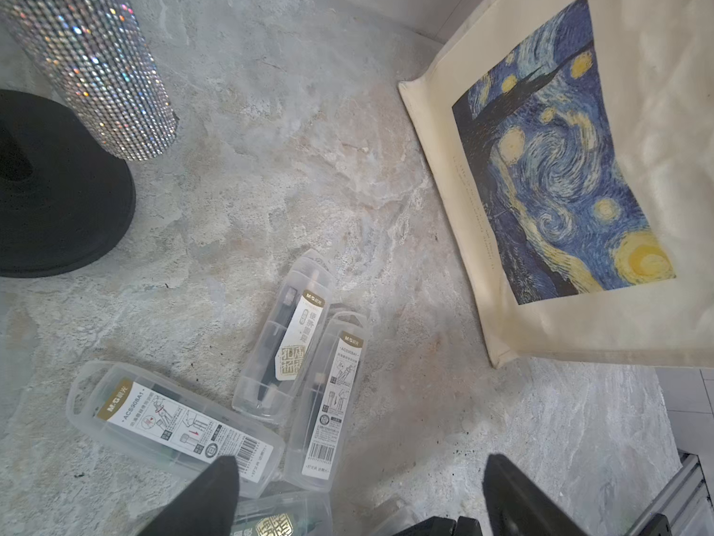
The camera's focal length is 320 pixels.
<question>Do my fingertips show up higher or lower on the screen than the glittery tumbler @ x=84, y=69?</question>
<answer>Lower</answer>
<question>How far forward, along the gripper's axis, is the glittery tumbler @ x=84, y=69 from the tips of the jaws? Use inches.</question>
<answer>Approximately 2.9 in</answer>
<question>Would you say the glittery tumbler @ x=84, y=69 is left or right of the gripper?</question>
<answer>Left</answer>
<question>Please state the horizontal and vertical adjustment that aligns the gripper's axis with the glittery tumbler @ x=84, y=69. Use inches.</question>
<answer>Left 4.0 in, then up 4.0 in</answer>
